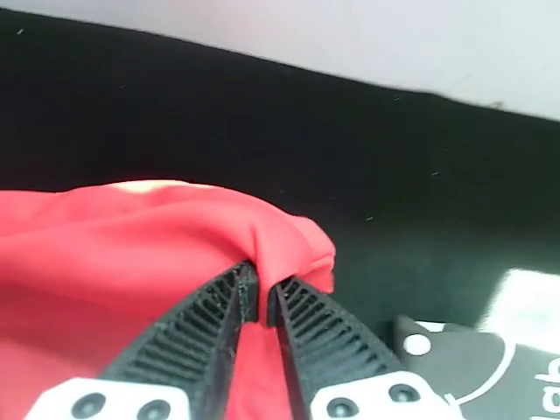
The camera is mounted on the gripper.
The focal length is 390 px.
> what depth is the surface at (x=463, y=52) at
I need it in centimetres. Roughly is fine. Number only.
26
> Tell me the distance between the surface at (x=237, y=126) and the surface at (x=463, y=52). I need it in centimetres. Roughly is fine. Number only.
16
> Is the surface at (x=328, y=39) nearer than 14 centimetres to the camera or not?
No
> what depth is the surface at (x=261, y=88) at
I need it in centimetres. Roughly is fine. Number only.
27
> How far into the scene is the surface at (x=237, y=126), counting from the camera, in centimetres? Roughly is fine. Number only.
26
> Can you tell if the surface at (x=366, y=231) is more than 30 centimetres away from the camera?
No
